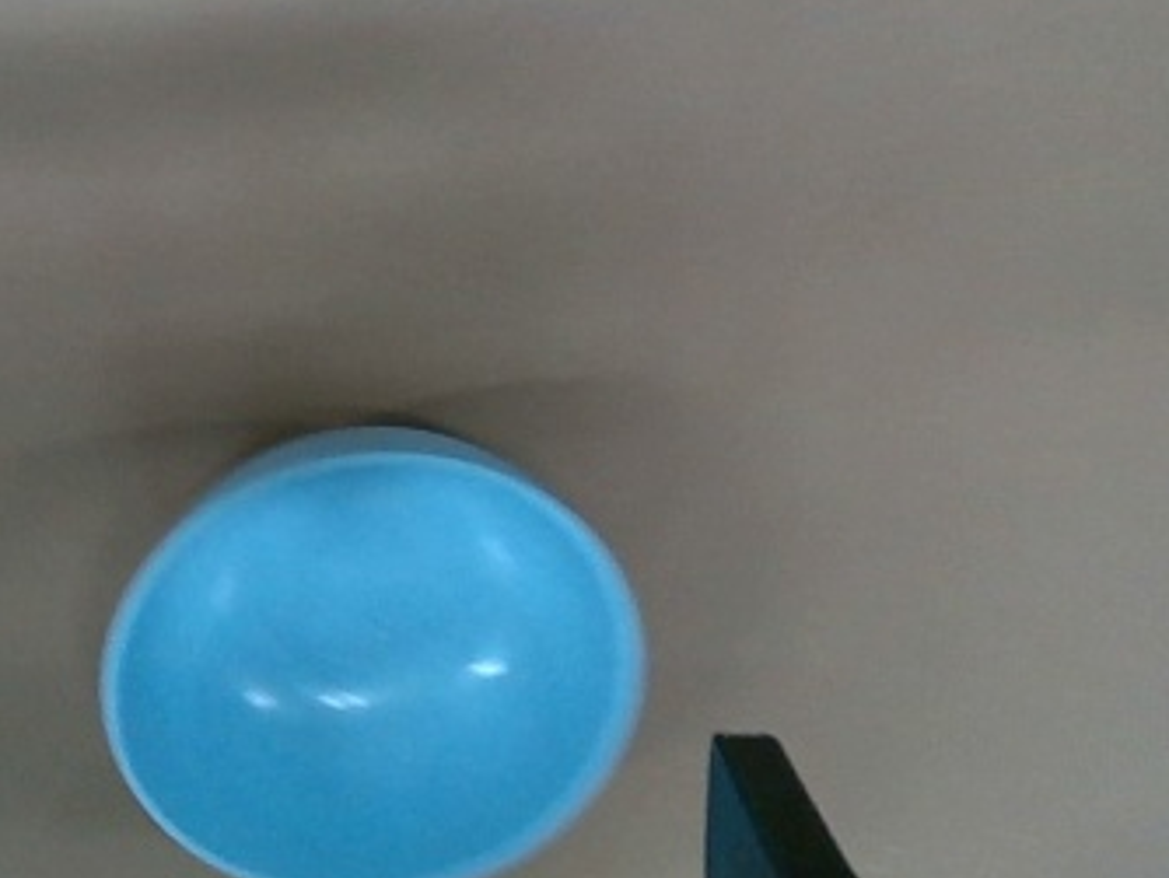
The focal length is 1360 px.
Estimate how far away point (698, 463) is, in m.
0.388
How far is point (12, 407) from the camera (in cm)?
36.2
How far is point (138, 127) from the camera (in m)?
0.341
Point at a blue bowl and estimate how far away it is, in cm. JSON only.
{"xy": [376, 655], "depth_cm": 38.9}
